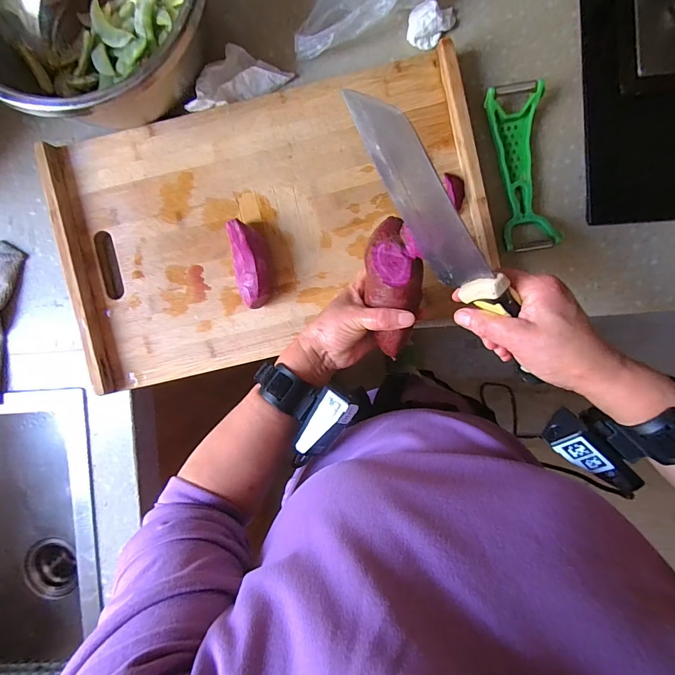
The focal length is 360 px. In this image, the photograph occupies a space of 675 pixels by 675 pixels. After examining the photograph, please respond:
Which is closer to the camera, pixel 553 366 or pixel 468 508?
pixel 468 508

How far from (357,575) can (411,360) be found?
1.07 m

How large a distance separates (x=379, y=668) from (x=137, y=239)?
17.93 inches

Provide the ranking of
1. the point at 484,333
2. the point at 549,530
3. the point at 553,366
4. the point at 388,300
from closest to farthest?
the point at 549,530 < the point at 553,366 < the point at 484,333 < the point at 388,300

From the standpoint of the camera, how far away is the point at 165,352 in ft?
1.41

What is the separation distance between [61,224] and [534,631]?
0.54m

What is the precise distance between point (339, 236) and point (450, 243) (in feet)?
0.62

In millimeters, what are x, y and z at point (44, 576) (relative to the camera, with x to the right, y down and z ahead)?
(-550, 448, 673)

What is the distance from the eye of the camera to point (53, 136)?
1.468 ft

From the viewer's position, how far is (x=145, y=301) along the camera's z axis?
429 millimetres

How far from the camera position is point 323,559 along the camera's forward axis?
0.20 m

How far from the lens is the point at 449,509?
220 millimetres

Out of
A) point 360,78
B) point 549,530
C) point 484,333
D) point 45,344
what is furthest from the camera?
point 45,344

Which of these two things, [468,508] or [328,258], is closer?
[468,508]

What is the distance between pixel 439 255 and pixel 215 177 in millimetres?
293

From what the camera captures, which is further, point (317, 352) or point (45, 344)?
point (45, 344)

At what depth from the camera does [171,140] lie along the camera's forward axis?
0.42 m

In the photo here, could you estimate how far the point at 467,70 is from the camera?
43.2cm

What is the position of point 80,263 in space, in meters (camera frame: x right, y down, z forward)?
(-0.302, -0.087, 0.422)

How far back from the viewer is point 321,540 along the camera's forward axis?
0.21 m

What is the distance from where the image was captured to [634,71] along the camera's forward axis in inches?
16.32

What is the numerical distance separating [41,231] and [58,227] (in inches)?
3.09

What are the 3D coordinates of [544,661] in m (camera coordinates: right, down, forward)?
(0.086, 0.134, 0.149)
